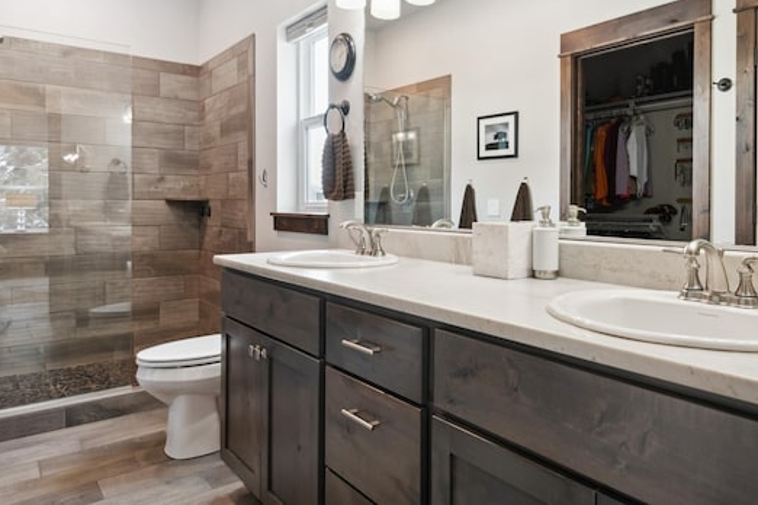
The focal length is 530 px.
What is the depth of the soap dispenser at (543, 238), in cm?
145.0
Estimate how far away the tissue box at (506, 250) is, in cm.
146.5
